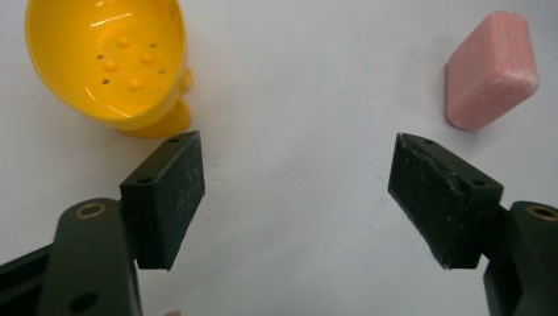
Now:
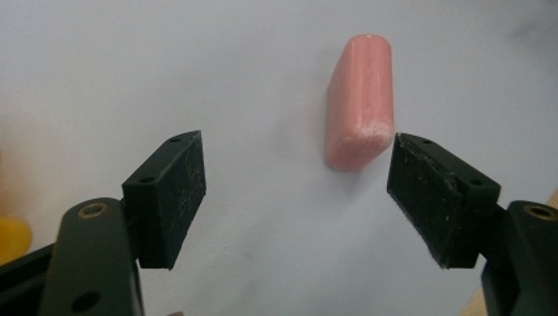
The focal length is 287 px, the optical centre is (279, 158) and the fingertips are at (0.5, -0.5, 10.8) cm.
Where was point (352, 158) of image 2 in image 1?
[486, 108]
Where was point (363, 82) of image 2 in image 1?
[509, 42]
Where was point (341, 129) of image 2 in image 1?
[483, 78]
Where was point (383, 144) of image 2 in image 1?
[530, 90]
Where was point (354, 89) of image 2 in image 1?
[499, 46]
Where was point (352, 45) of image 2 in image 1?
[491, 18]
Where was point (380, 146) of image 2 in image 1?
[526, 92]
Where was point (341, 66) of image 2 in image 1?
[476, 36]
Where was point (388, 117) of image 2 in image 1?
[533, 70]
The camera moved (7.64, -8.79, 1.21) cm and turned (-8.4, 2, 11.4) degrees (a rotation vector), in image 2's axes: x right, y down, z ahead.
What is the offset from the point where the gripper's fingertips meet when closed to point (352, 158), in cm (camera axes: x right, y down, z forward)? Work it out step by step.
In image 1: (486, 108)
Lens distortion: small
Corrected for the turn = (486, 108) rotated by (8.4, -2, -11.4) degrees = (462, 25)
Disparity in y = 25 - 158 = -133 px
Pixels from centre = 25 - 158 = -133 px
Depth = (focal length * move down - pixels from centre * move ahead) / disparity = (287 * (-8.79) - (-133) * 1.21) / (-133) = (-2522.73 - (-160.93)) / (-133) = -2361.8 / (-133) = 17.8 cm
Right of the camera = (x - centre x) * depth / focal length = (352 - 279) * 17.8 / 287 = 4.5 cm
Down from the camera = (y - centre y) * depth / focal length = (158 - 158) * 17.8 / 287 = 0.0 cm
From the fingertips = (right, down, depth) - fingertips = (4.5, 0.0, 17.8) - (0.5, -0.5, 10.8) = (4.0, 0.5, 7.0) cm
Between the fingers? no
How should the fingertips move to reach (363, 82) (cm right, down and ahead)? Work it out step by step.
In image 1: (509, 42)
Lens distortion: small
Corrected for the turn = (509, 42) rotated by (8.4, -2, -11.4) degrees = (479, -53)
Disparity in y = -53 - 82 = -135 px
Pixels from centre = -53 - 158 = -211 px
Depth = (focal length * move down - pixels from centre * move ahead) / disparity = (287 * (-8.79) - (-211) * 1.21) / (-135) = (-2522.73 - (-255.31)) / (-135) = -2267.42 / (-135) = 16.8 cm
Right of the camera = (x - centre x) * depth / focal length = (363 - 279) * 16.8 / 287 = 4.9 cm
Down from the camera = (y - centre y) * depth / focal length = (82 - 158) * 16.8 / 287 = -4.4 cm
From the fingertips = (right, down, depth) - fingertips = (4.9, -4.4, 16.8) - (0.5, -0.5, 10.8) = (4.4, -3.9, 6.0) cm
Between the fingers? no
